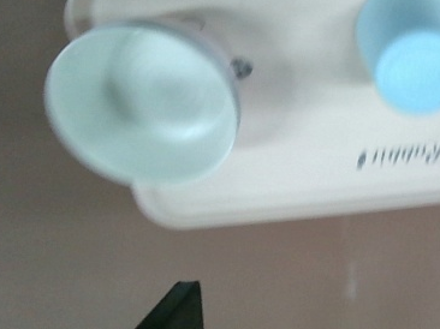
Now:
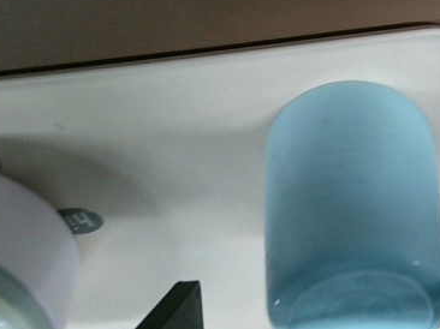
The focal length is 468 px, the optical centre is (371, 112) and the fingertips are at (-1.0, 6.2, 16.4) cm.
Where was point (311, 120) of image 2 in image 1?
out of view
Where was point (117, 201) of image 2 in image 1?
[264, 55]
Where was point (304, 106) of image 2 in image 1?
out of view
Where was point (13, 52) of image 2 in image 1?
out of view
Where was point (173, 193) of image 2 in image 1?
[298, 52]
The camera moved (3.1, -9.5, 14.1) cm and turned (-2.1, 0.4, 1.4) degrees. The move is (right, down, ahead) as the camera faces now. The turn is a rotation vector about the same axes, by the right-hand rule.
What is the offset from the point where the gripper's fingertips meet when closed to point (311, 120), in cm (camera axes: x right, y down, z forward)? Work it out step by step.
Match in image 1: out of view, so can't triangulate
Estimated depth ≈ 17.5 cm
Right of the camera = (x - centre x) · depth / focal length = (311 - 371) · 17.5 / 468 = -2.2 cm
Down from the camera = (y - centre y) · depth / focal length = (120 - 112) · 17.5 / 468 = 0.3 cm
Offset = (right, down, depth) - fingertips = (-2.2, 0.3, 17.5) - (-1.0, 6.2, 16.4) = (-1.2, -5.9, 1.1) cm
Is that point where the fingertips would close? no
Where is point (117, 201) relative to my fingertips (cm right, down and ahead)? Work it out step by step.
Match in image 1: (264, 55)
Lens distortion: small
Without the rotation = (264, 55) rotated by (2.1, -0.4, -1.4) degrees = (258, 40)
Shift in y = 40 - 201 = -161 px
Pixels from centre = 40 - 112 = -72 px
Depth = (focal length · move down - pixels from centre · move ahead) / shift = (468 · (-9.5) - (-72) · 14.1) / (-161) = (-4446 - (-1015.2)) / (-161) = -3430.8 / (-161) = 21.3 cm
Right of the camera = (x - centre x) · depth / focal length = (117 - 371) · 21.3 / 468 = -11.6 cm
Down from the camera = (y - centre y) · depth / focal length = (201 - 112) · 21.3 / 468 = 4.1 cm
Offset = (right, down, depth) - fingertips = (-11.6, 4.1, 21.3) - (-1.0, 6.2, 16.4) = (-10.6, -2.1, 4.9) cm
Is that point where the fingertips would close? no
